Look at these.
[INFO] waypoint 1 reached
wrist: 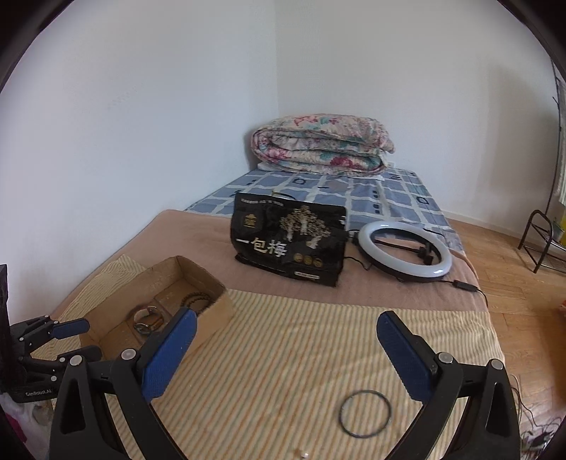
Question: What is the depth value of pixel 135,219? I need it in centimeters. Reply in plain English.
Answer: That's 58.5 cm.

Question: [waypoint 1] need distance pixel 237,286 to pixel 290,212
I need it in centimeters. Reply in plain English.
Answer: About 17.4 cm apart.

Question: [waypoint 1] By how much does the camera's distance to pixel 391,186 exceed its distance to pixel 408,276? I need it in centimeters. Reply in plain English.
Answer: Roughly 58.7 cm farther from the camera.

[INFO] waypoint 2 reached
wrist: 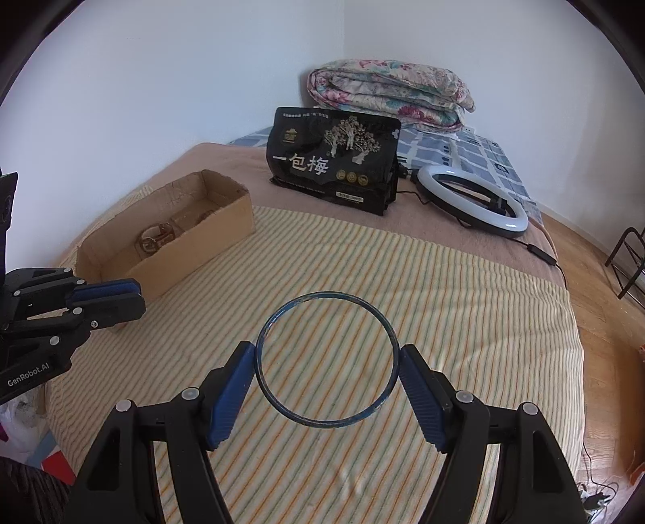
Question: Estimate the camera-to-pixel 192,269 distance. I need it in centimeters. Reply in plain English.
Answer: About 28.2 cm from the camera.

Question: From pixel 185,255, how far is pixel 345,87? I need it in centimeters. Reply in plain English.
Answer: It comes to 105.9 cm.

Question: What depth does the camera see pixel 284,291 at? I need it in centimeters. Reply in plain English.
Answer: Its depth is about 26.6 cm.

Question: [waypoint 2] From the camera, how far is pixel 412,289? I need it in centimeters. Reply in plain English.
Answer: 26.5 cm from the camera.

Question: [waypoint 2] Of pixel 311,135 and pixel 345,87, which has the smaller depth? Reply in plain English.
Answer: Looks like pixel 311,135.

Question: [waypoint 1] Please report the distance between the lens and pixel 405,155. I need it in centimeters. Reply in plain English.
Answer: Roughly 126.5 cm from the viewpoint.

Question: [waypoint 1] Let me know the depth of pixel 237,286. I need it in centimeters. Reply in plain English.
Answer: That's 41.5 cm.

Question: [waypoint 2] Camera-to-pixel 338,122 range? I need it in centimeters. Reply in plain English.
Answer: Roughly 32.8 cm.

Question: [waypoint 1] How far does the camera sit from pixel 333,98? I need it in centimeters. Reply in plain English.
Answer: It's roughly 122.0 cm from the lens.

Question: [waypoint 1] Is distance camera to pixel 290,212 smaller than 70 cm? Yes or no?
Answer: Yes

